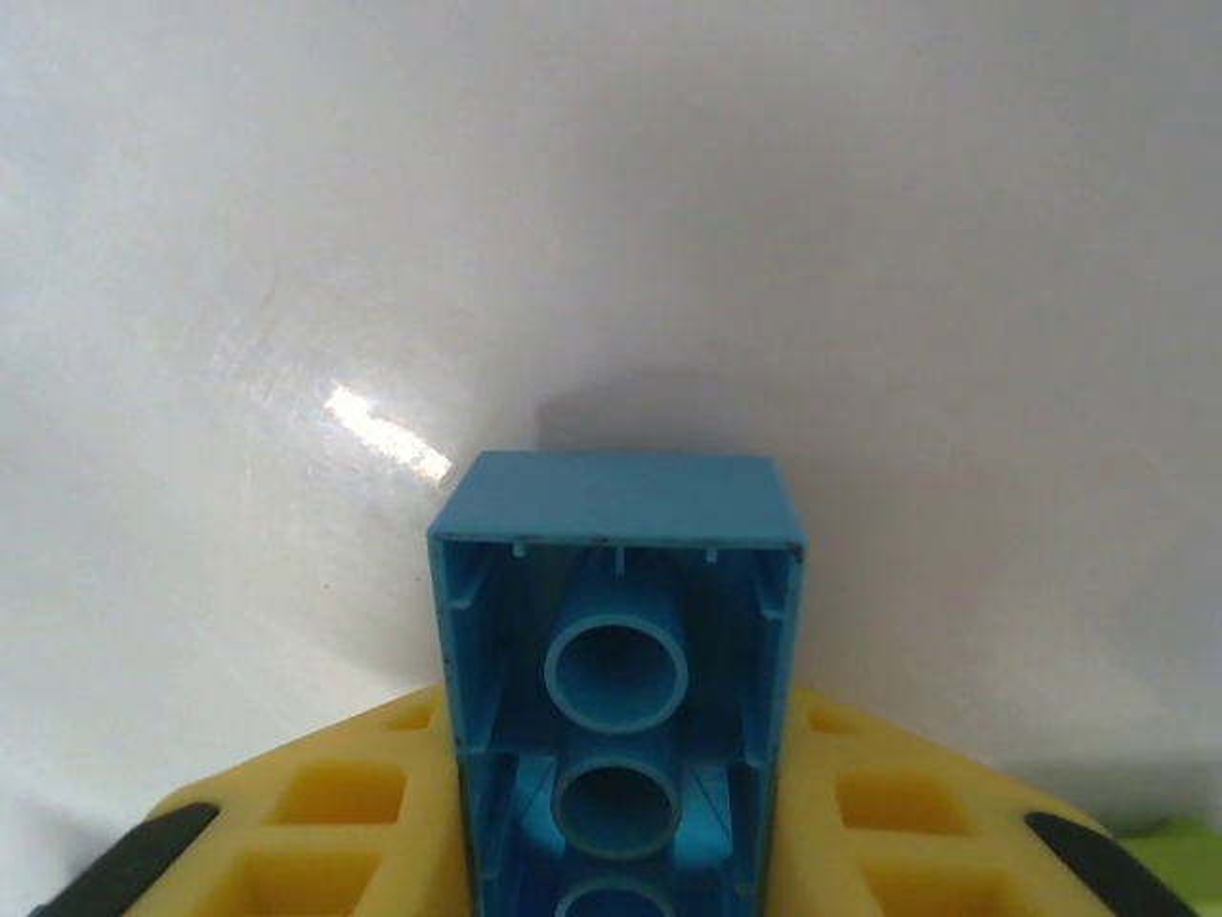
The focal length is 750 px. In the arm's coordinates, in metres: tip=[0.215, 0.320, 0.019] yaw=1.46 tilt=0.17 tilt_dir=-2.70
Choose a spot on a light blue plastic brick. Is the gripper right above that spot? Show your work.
Light blue plastic brick: at (617, 591)
Going straight down, the gripper lands at: (618, 726)
Gap right in the image ≈ 0.001 m
Gap up in the image ≈ 0.027 m
Image right, in the arm's axes = (cos(yaw), sin(yaw)) = (cos(1.46), sin(1.46)) = (0.111, 0.994)
Image up, in the arm's axes = (-sin(yaw), cos(yaw)) = (-0.994, 0.111)
Move = gap right × image right + gap up × image up = 0.001 × (0.111, 0.994) + 0.027 × (-0.994, 0.111) = (-0.027, 0.004) m
Target = tip + move = (0.215, 0.320) + (-0.027, 0.004) = (0.188, 0.324) m
Length of the move = √((-0.027)² + 0.004²) = 0.027 m
Lined up (within 0.02 m)? 0.027 ≥ 0.02, so no
